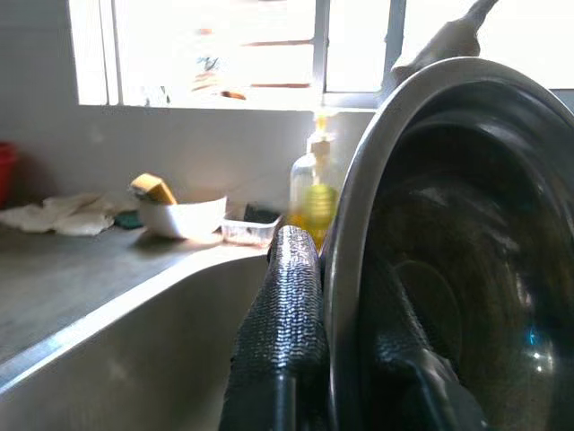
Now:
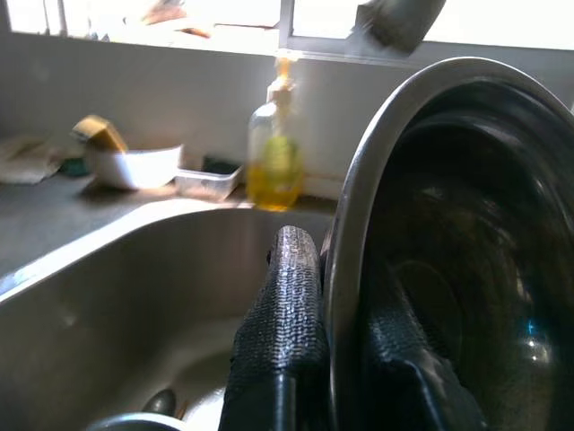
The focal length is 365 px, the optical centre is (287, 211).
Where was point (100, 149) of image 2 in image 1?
[154, 202]
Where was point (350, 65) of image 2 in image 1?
hidden
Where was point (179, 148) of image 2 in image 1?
[224, 199]
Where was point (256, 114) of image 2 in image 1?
[297, 165]
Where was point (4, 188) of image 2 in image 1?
[68, 241]
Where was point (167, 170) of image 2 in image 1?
[212, 219]
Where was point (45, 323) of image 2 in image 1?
[108, 367]
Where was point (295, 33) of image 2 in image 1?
[328, 89]
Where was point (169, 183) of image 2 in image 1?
[216, 231]
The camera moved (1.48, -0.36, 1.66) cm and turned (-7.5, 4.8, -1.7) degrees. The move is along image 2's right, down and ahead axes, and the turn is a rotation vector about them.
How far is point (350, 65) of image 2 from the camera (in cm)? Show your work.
Match in image 1: hidden, so can't triangulate
Depth ~ 45.3 cm
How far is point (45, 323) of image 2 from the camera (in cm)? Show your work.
Match in image 1: (108, 367)
Lens distortion: small
With the camera's turn undone = (108, 367) rotated by (7.5, -4.8, 1.7) degrees = (74, 313)
Disparity in x = 74 - 45 = 29 px
Pixels from centre = 74 - 287 = -213 px
Depth = (focal length * move right - pixels from centre * move ahead) / disparity = (365 * 1.48 - (-213) * 1.66) / 29 = (540.2 - (-353.58)) / 29 = 893.78 / 29 = 30.8 cm
